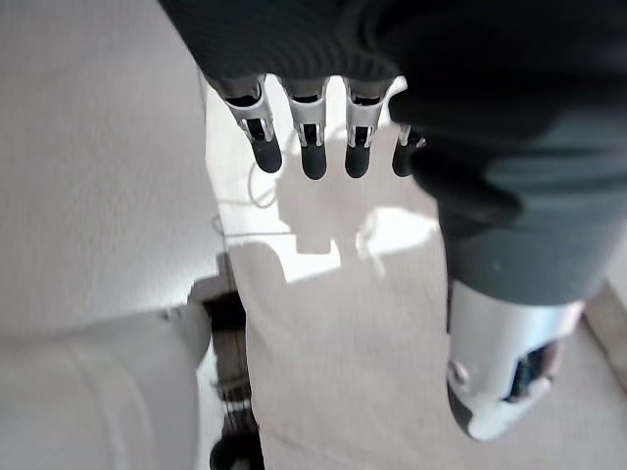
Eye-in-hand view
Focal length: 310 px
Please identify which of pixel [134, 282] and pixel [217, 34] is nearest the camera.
Pixel [217, 34].

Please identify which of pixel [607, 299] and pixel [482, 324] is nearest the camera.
Pixel [482, 324].

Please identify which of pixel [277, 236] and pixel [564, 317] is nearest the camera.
Pixel [564, 317].

